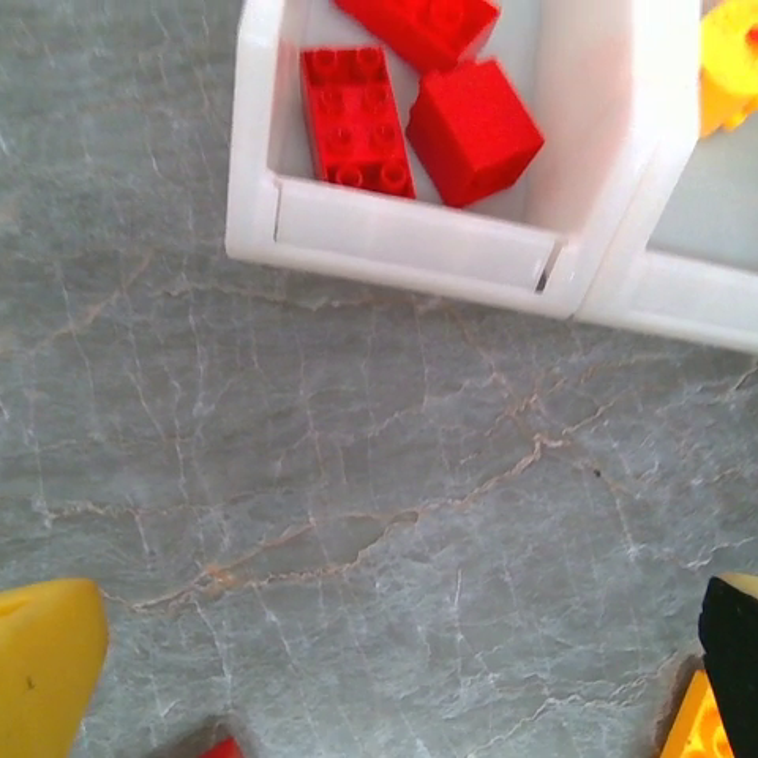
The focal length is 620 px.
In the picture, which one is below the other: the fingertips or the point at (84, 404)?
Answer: The fingertips
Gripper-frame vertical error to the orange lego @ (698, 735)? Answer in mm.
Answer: down: 128
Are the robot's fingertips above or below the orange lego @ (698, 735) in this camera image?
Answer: Above
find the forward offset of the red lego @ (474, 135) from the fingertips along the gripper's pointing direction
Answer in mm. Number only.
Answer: 167
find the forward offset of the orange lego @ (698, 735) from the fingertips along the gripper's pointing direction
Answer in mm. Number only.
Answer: 69
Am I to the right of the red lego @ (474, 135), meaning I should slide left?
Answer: Nope
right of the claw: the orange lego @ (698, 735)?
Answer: Yep
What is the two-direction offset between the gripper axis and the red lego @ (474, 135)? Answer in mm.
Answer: right: 28; up: 55
